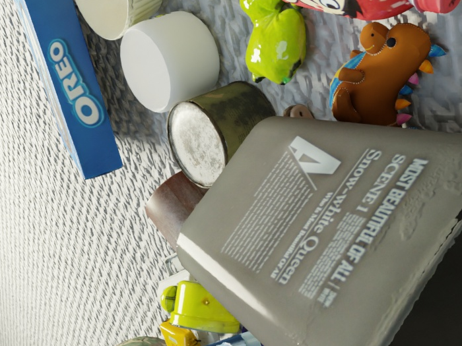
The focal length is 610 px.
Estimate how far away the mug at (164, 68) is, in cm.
63.9
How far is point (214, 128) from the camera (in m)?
0.57
